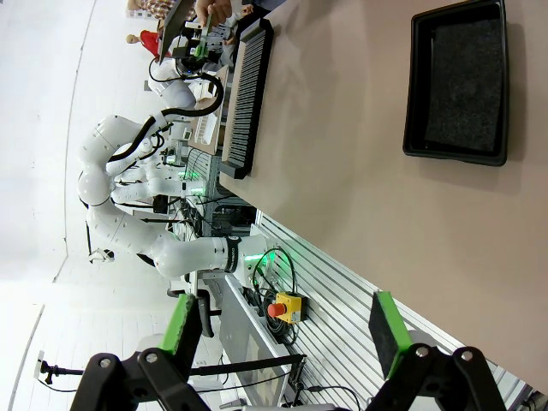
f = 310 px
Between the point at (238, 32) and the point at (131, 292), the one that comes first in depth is the point at (238, 32).
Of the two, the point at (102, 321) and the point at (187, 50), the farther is the point at (102, 321).
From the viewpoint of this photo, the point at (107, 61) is 388 centimeters away.
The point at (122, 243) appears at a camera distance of 86 centimeters.
